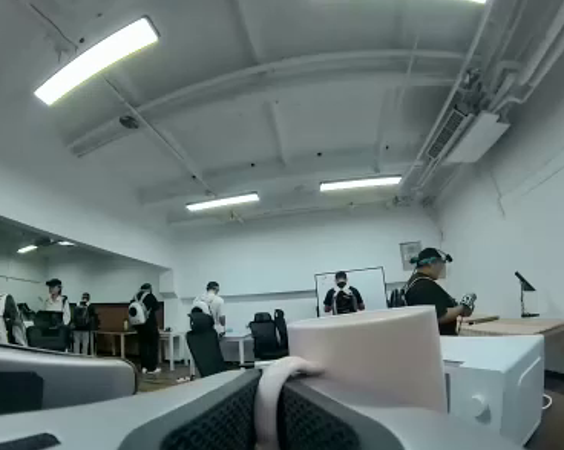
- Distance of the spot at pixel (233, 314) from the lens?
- 4.37m
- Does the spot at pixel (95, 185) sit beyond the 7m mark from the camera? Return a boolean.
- false
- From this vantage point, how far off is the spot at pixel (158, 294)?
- 4.61m
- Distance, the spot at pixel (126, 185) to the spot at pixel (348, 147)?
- 3.87m
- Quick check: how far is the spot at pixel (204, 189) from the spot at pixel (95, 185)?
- 1.80m
